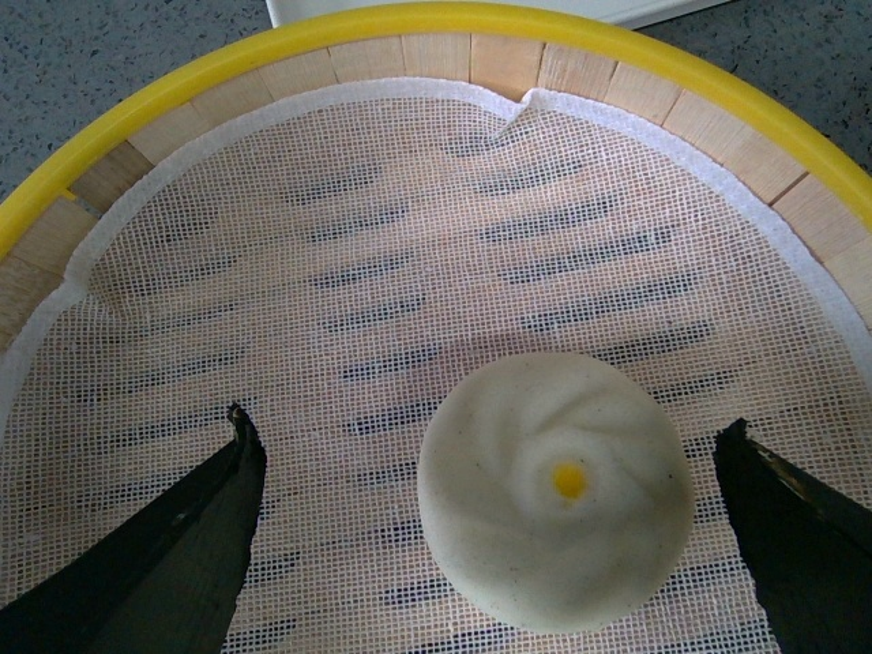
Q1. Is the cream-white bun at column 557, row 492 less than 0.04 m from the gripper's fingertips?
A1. yes

